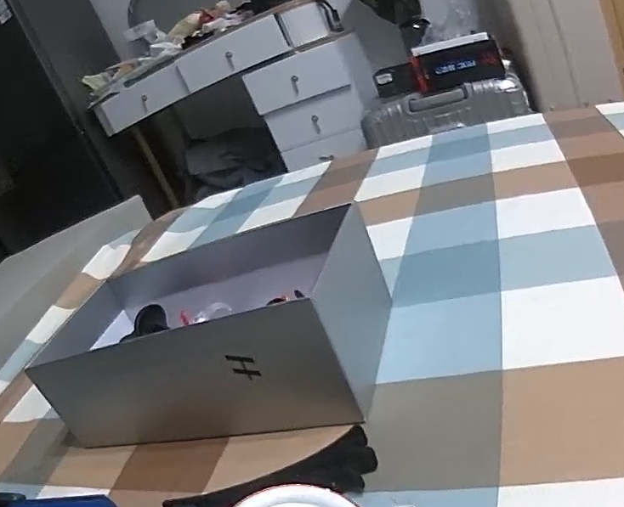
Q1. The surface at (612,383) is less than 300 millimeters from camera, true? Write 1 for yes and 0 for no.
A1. 1

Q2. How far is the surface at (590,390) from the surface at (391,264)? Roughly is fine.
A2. 171 millimeters

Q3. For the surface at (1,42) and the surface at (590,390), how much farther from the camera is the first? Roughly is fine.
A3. 1574 millimeters

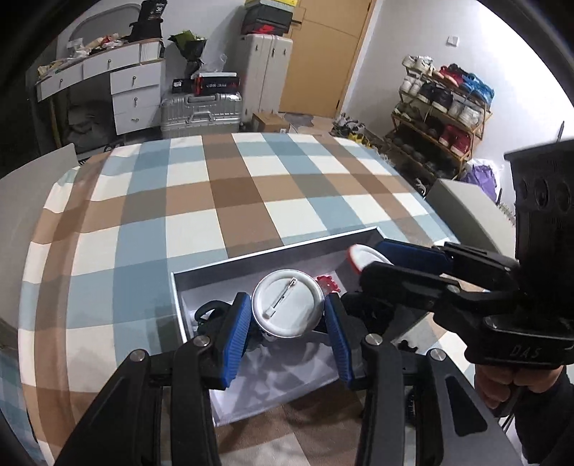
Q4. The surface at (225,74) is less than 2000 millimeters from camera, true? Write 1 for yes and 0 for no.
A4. 1

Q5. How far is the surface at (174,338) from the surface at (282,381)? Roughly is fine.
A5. 95 millimeters

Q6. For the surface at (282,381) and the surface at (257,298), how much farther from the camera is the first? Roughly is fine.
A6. 28 millimeters

